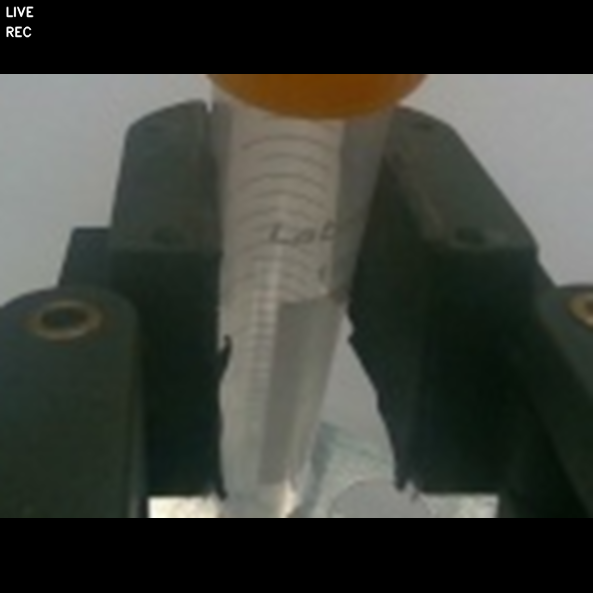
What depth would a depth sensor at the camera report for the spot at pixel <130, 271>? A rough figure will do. Estimated at 3 inches.
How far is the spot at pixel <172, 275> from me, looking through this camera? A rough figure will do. Estimated at 3 inches.
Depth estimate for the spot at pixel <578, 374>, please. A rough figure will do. Approximately 3 inches.
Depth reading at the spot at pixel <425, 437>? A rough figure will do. About 3 inches from the camera.
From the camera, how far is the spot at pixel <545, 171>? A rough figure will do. The depth is 13 inches.
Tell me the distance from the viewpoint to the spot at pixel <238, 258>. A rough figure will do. I'd say 3 inches.
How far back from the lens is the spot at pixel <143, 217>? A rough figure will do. 3 inches.
